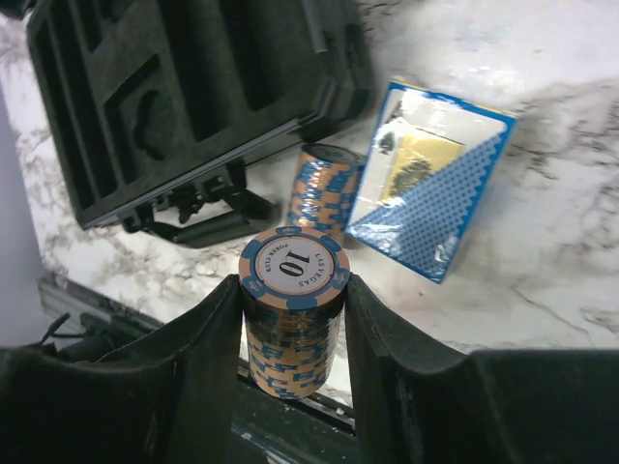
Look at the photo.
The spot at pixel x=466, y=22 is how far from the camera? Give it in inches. 7.3 inches
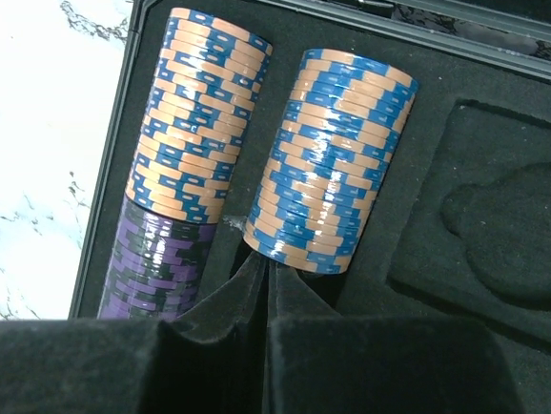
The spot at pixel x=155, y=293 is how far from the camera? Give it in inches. 5.4 inches
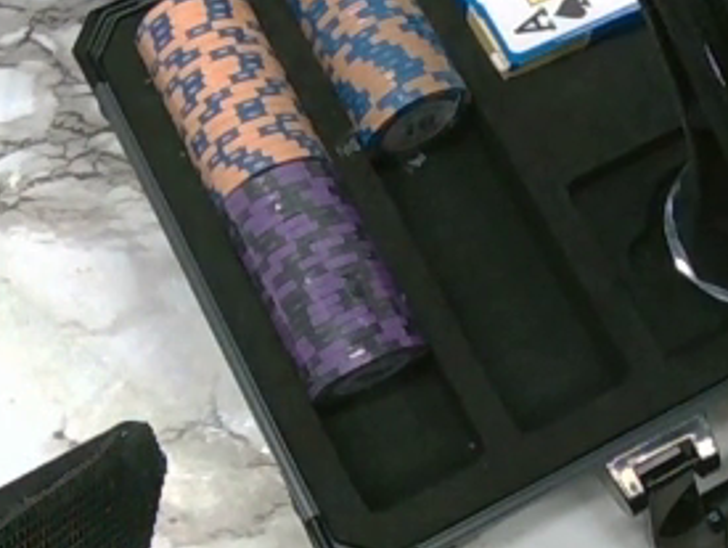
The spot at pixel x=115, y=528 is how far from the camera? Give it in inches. 5.4 inches
